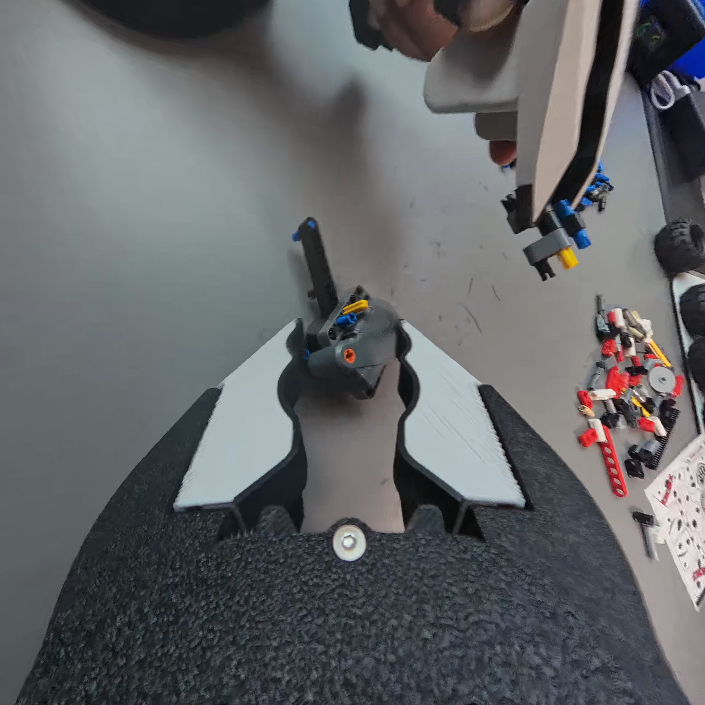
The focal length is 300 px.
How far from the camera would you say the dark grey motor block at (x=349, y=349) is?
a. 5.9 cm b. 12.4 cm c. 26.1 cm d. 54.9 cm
b.
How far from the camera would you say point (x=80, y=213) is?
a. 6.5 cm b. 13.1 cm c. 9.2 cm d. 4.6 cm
b.
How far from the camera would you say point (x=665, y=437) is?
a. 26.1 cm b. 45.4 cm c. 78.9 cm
a.
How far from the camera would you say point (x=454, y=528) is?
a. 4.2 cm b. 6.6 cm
b.
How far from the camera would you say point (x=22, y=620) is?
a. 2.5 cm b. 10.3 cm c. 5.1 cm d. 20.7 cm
b.
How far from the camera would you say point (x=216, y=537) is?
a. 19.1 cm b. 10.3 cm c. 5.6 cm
c.
